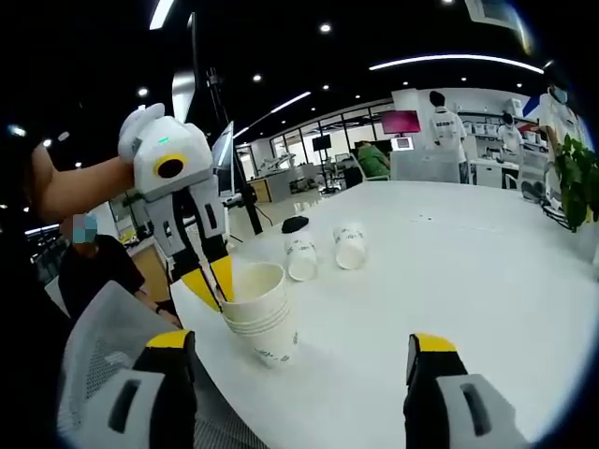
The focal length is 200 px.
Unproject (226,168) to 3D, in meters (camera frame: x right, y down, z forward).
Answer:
(-0.243, -0.237, 0.593)

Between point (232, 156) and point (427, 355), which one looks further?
point (232, 156)

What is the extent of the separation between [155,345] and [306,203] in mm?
4105

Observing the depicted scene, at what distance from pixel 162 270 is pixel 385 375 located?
1.904 m

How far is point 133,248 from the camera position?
4.318 feet

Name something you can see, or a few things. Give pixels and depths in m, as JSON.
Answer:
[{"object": "worktop", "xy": [449, 270], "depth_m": 0.276}]

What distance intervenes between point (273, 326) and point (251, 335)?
2.4 cm

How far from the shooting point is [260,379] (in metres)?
0.193

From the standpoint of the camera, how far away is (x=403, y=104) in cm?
337.2

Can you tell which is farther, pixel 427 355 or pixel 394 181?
pixel 394 181

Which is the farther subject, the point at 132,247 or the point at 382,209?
the point at 132,247

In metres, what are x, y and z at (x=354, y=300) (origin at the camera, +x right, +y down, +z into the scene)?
(0.085, 0.095, 0.291)

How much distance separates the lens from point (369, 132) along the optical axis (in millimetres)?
4663

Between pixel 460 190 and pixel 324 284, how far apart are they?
83.7cm

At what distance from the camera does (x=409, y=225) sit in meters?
0.477

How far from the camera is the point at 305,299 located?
32.2cm

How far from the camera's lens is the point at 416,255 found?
1.148 ft

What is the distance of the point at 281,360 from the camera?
0.196 metres
